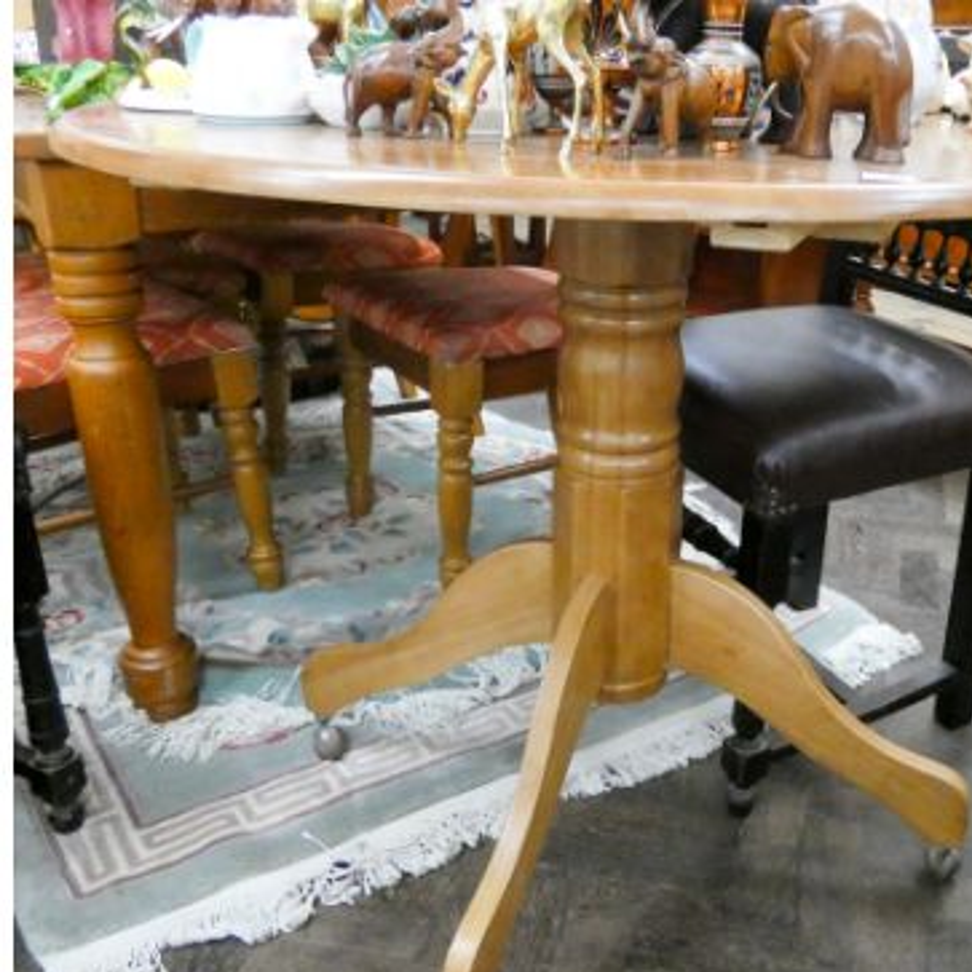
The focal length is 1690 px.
**Question:** The turned table leg seen at (x=124, y=467) less wide than 0.08 metres?
a: No
b: Yes
**Answer:** a

**Question:** how far is the light wood table top seen at (x=622, y=186) from the turned table leg seen at (x=124, y=467) in real life
a: 0.67 metres
b: 0.95 metres
c: 1.35 metres
d: 0.47 metres
**Answer:** b

**Question:** What's the camera's distance to the light wood table top seen at (x=622, y=186)?
a: 0.82 metres
b: 1.52 metres
**Answer:** b

